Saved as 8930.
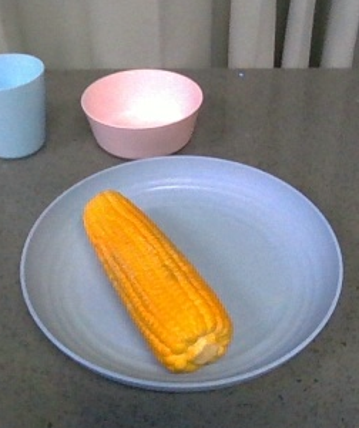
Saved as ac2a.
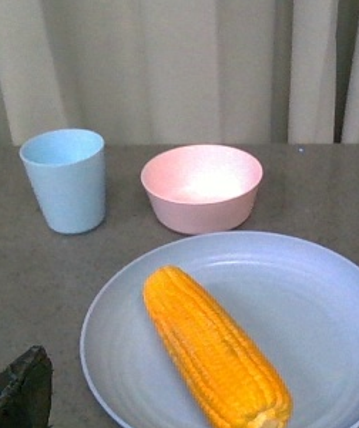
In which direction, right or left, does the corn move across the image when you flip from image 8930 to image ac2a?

right

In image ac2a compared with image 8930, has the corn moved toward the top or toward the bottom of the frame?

toward the bottom

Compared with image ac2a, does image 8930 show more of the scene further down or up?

down

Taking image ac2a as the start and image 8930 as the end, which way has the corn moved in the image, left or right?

left

